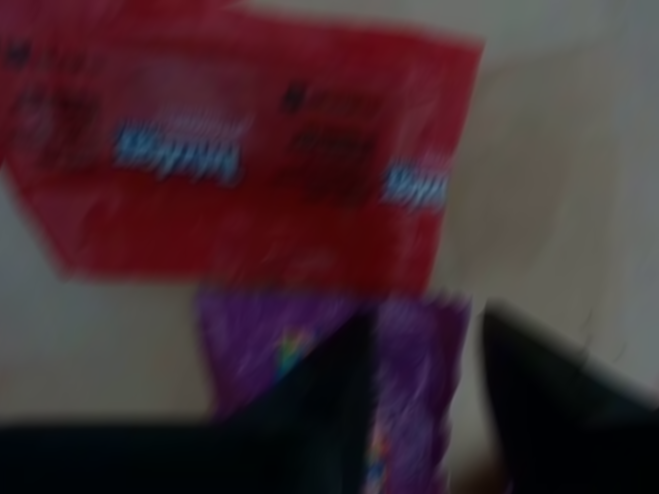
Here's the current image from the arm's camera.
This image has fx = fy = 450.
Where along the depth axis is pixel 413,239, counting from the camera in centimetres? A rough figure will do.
11 centimetres
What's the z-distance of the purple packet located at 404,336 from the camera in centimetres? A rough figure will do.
11 centimetres
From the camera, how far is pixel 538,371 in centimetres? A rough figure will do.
7 centimetres
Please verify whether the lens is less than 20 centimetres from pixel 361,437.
yes
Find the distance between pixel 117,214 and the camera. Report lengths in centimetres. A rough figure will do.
11 centimetres
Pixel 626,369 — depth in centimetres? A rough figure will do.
13 centimetres
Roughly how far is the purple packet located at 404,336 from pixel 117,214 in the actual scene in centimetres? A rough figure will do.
8 centimetres
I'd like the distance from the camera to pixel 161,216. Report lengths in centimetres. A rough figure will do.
11 centimetres
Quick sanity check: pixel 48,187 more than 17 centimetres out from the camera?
no
